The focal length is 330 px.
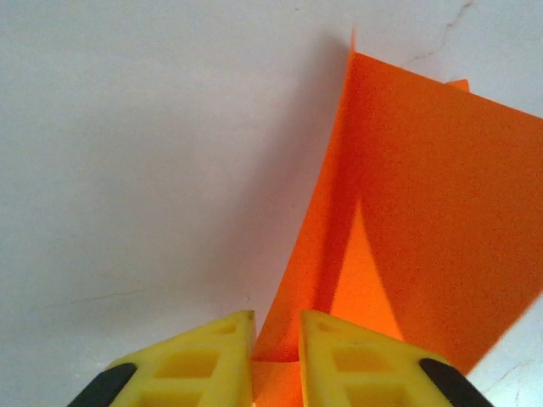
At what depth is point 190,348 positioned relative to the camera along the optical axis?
0.071 meters

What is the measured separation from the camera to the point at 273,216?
0.114 m

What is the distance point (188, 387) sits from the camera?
0.194 ft

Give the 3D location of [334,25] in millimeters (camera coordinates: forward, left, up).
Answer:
(110, -21, 59)

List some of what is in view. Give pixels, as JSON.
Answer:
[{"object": "orange paper", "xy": [424, 195]}]

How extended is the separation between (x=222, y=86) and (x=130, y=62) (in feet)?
0.086

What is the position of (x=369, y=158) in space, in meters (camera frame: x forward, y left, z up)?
(0.109, -0.032, 0.015)

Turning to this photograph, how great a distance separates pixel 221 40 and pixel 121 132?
0.040m

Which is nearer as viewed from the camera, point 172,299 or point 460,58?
point 172,299

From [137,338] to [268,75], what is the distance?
94 mm

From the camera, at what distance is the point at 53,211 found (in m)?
0.091

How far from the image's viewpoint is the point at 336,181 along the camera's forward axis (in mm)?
115

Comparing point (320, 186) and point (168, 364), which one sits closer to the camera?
point (168, 364)

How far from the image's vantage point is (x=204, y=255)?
108 mm

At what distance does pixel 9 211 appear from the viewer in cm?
8.8

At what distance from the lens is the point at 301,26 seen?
0.349 feet

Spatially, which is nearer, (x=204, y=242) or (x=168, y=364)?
(x=168, y=364)

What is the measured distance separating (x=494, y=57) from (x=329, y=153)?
86mm
